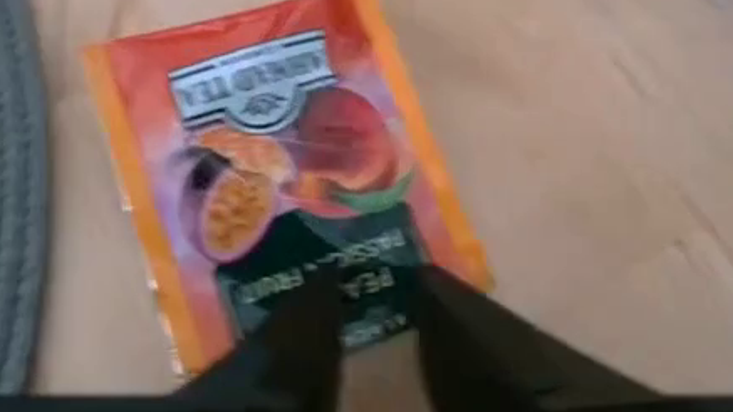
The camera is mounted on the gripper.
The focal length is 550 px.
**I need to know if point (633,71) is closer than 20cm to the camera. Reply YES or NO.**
YES

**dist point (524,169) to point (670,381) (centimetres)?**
approximately 5.0cm

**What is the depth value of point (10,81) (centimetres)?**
approximately 10.9cm

